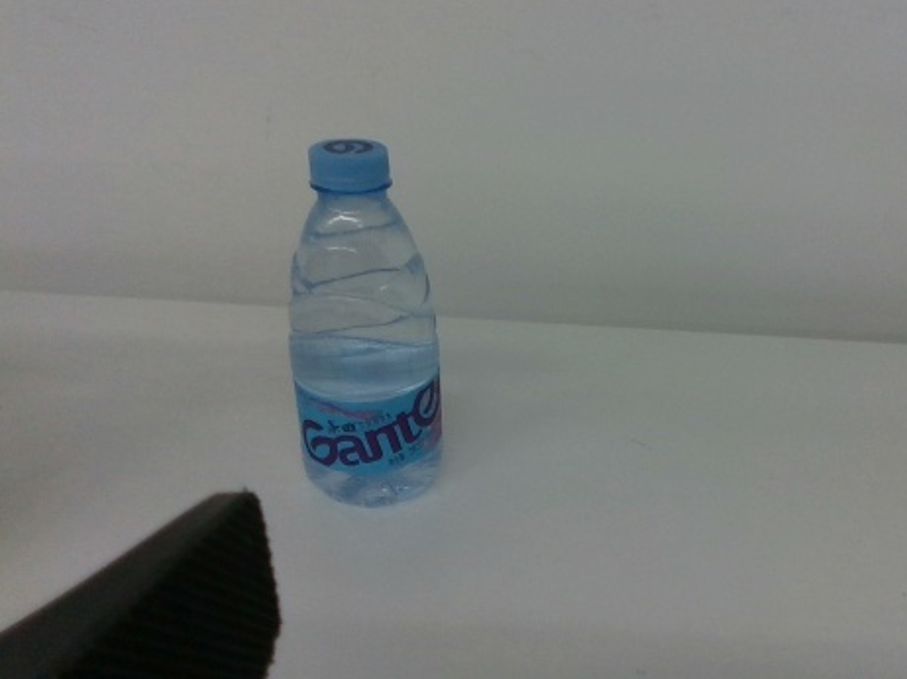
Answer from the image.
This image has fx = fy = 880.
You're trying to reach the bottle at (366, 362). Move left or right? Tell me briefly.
Going by the photo, left.
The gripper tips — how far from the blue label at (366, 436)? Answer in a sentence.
The fingertips are 31cm from the blue label at (366, 436).
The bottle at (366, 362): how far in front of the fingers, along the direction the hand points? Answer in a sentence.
I'd say 26cm.
